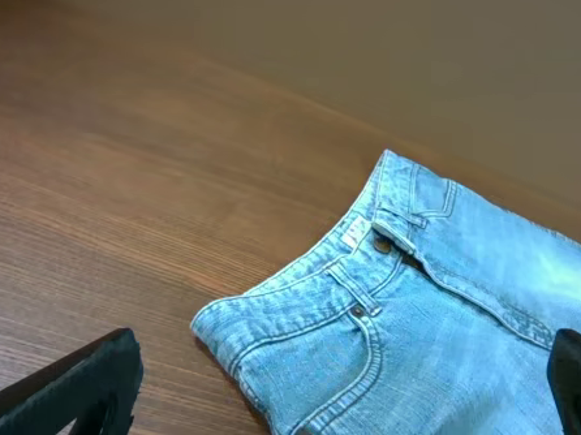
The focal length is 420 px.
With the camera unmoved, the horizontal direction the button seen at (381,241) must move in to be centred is left.
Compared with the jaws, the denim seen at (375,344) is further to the right in the image.
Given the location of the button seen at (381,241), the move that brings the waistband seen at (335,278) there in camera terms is 38 mm right, 24 mm up and 41 mm forward.
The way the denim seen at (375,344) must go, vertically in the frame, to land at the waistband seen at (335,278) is up.
